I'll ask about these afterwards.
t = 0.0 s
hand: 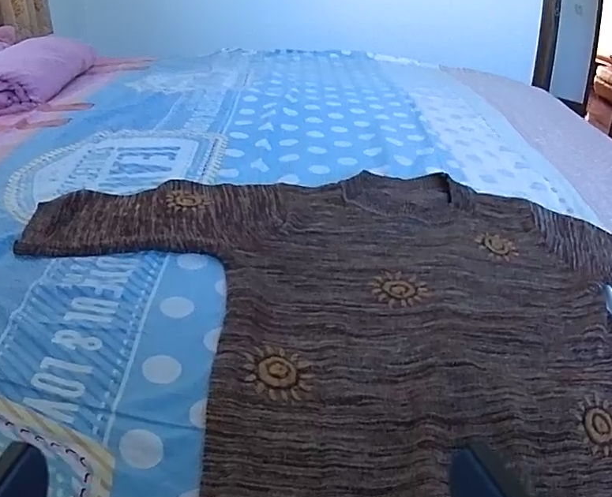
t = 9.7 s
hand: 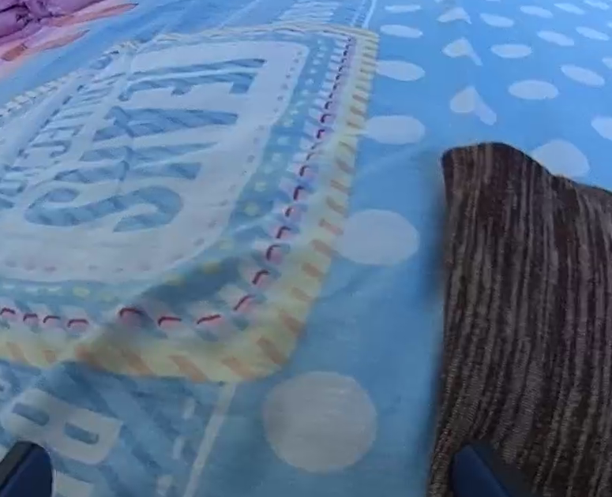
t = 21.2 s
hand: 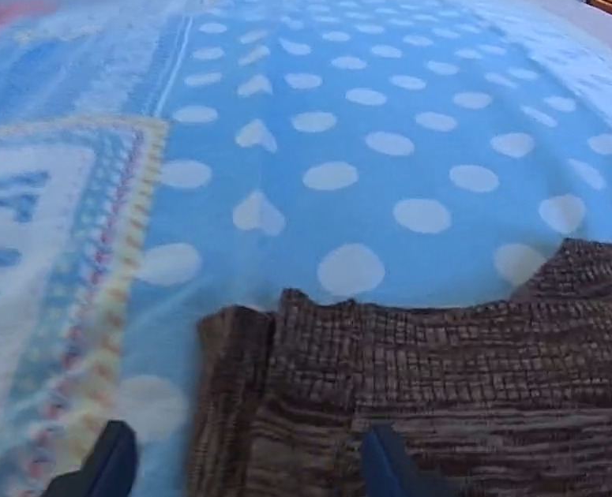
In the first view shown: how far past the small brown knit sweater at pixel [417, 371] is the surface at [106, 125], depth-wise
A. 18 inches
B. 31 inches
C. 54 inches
A

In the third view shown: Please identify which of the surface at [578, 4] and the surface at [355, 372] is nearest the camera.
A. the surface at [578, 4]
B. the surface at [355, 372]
B

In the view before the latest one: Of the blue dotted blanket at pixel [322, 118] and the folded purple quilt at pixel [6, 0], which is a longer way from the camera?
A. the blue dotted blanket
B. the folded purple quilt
B

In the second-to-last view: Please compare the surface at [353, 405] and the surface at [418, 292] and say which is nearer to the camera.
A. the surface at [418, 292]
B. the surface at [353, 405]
B

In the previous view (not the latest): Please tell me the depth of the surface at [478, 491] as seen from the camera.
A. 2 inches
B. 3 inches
B

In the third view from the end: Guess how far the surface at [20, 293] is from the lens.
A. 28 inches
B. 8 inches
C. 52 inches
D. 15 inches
D

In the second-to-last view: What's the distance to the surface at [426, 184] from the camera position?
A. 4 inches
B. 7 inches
B

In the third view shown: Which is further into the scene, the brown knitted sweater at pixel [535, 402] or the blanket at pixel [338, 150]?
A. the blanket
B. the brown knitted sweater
A

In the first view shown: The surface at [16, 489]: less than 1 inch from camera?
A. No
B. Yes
A

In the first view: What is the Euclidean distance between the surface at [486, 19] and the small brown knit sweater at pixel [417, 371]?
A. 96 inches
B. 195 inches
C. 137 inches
A

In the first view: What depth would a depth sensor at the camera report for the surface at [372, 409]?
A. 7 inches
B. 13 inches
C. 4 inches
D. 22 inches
B

